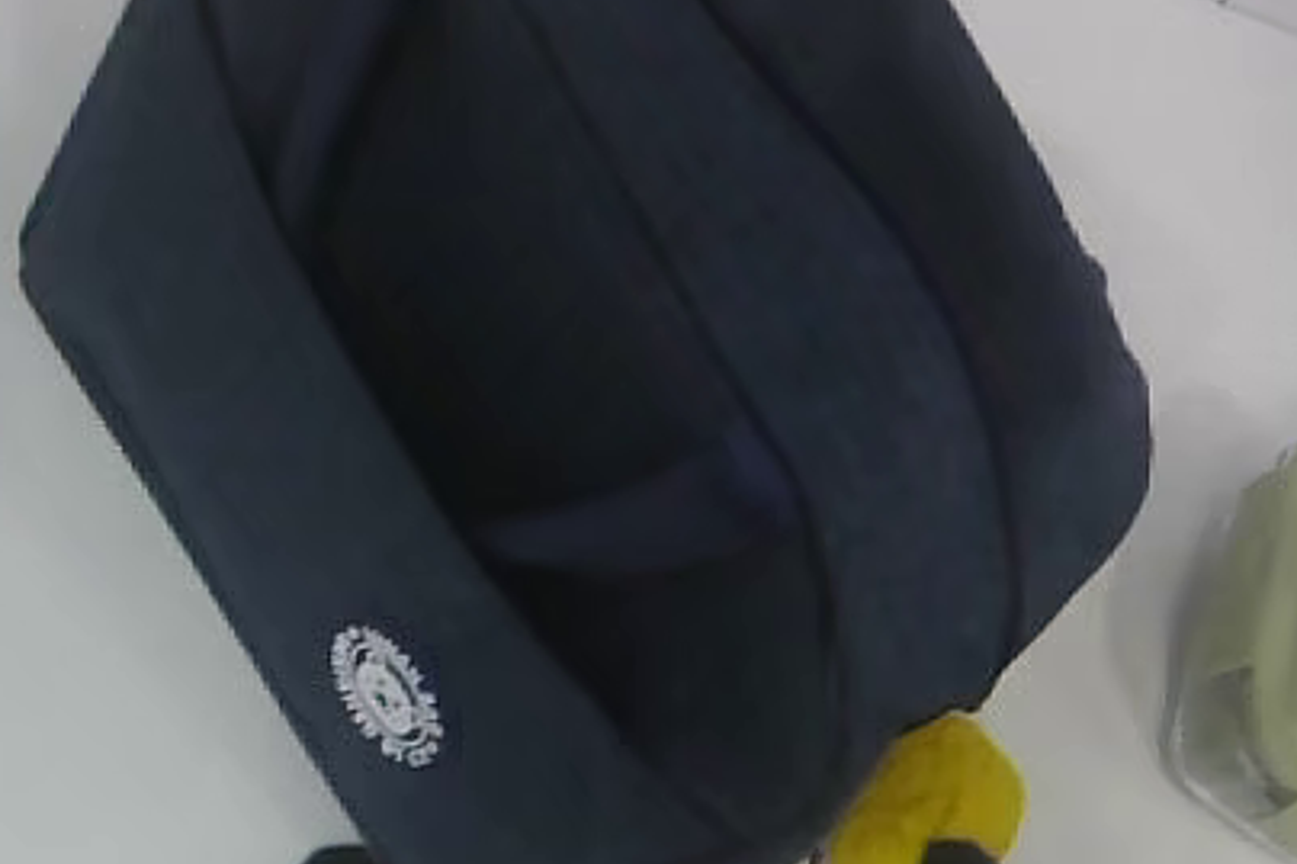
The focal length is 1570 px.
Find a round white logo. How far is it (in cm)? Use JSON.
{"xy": [380, 685], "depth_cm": 33.4}
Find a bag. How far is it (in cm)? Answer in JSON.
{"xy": [560, 268], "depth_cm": 26.0}
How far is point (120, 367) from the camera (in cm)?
37.3
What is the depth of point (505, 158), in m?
0.264
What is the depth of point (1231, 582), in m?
0.512
